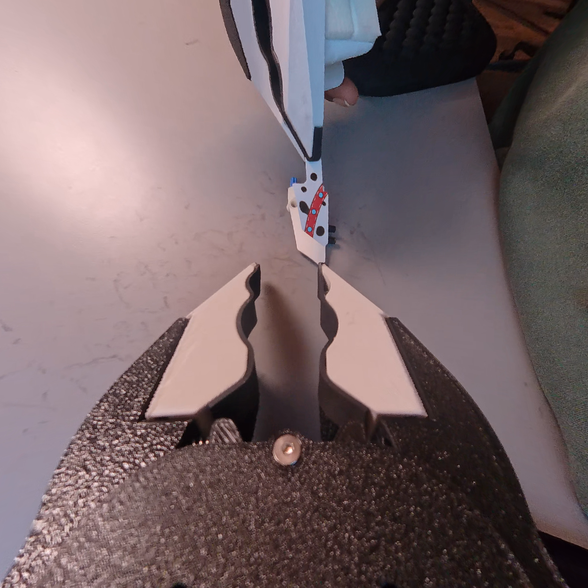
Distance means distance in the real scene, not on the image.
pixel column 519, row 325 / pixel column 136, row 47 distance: 364 mm.
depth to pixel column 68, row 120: 172 mm.
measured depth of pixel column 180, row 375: 72 mm.
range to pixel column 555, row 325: 162 mm.
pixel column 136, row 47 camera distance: 198 mm.
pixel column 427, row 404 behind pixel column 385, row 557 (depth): 26 mm.
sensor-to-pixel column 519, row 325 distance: 178 mm.
